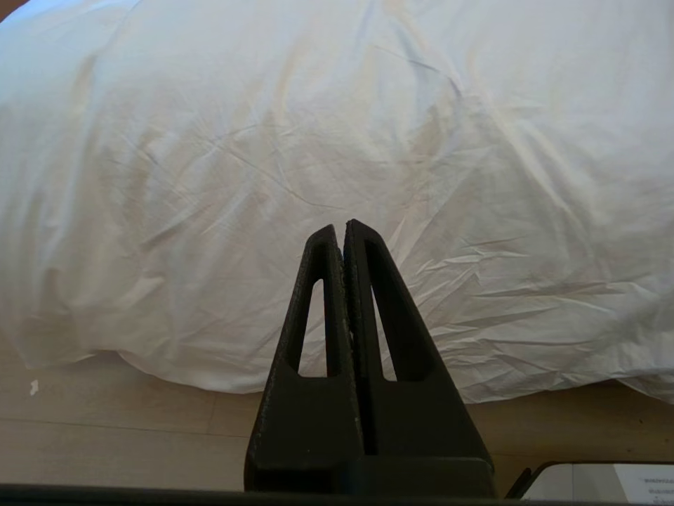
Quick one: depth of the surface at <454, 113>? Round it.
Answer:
The surface at <454, 113> sits about 0.42 m away.
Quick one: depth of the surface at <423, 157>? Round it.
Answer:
The surface at <423, 157> sits about 0.43 m away.
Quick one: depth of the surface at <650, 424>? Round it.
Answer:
The surface at <650, 424> sits about 0.77 m away.
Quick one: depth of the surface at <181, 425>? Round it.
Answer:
The surface at <181, 425> sits about 0.76 m away.
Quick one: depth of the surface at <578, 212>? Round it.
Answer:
The surface at <578, 212> sits about 0.41 m away.
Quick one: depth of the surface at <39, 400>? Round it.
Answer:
The surface at <39, 400> sits about 0.79 m away.
